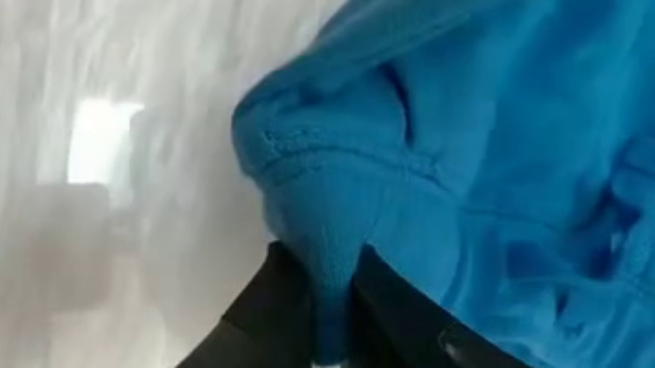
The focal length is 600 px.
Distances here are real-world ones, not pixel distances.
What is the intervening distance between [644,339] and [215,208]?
0.149 meters

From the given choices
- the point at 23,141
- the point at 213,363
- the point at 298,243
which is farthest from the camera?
the point at 23,141

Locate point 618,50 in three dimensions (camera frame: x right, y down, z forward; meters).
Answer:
(0.092, -0.042, 0.198)

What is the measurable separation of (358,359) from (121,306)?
10.6cm

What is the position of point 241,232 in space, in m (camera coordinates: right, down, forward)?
(-0.026, 0.014, 0.177)

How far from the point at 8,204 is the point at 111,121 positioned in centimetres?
3.7

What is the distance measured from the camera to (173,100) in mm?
171

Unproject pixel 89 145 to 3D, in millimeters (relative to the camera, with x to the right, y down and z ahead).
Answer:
(-69, -11, 166)

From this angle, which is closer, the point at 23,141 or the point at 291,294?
the point at 291,294

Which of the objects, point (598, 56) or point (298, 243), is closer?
point (298, 243)

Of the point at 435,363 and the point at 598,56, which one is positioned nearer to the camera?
the point at 435,363

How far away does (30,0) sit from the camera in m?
0.162

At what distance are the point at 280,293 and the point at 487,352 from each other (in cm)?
2.9

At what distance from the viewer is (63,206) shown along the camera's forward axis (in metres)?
0.165

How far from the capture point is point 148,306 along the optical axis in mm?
170

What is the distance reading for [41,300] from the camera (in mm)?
163

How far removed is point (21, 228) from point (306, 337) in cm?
12.2

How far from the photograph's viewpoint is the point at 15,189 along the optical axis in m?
0.161

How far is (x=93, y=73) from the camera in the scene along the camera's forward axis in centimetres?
16.6

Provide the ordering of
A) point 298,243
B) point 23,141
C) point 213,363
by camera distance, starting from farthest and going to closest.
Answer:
point 23,141, point 298,243, point 213,363

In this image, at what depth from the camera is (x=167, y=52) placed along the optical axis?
0.171 meters

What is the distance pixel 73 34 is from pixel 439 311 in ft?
0.446

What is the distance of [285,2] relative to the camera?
7.11 inches
